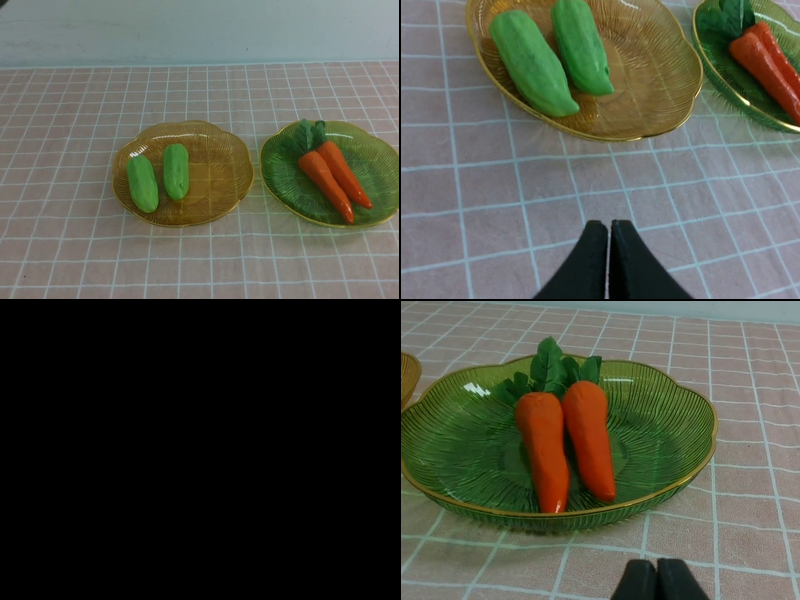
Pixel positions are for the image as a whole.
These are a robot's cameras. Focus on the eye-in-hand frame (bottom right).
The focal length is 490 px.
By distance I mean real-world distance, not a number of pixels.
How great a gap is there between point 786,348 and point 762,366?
0.078 meters

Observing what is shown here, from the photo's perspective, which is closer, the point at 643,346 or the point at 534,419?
the point at 534,419

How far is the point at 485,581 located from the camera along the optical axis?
1.003ft

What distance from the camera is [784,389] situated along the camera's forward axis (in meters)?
0.535

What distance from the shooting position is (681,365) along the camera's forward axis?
1.940 feet

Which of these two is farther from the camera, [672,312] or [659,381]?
[672,312]

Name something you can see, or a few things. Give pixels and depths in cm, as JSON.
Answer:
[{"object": "green plate", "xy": [662, 421], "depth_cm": 45.4}]

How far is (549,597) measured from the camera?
294 millimetres

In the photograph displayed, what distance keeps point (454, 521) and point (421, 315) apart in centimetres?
46.9

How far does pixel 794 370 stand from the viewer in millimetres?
581

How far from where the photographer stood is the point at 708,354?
0.619m

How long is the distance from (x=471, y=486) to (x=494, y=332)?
0.349 meters

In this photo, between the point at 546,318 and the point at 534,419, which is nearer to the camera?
the point at 534,419

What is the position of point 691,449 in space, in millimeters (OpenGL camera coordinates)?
(74, 1, -398)

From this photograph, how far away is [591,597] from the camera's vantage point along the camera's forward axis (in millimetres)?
293

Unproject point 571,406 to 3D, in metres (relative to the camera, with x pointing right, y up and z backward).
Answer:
(-0.024, 0.036, -0.419)

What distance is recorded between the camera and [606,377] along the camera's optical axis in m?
0.483

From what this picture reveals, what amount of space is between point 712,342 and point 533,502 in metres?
0.397
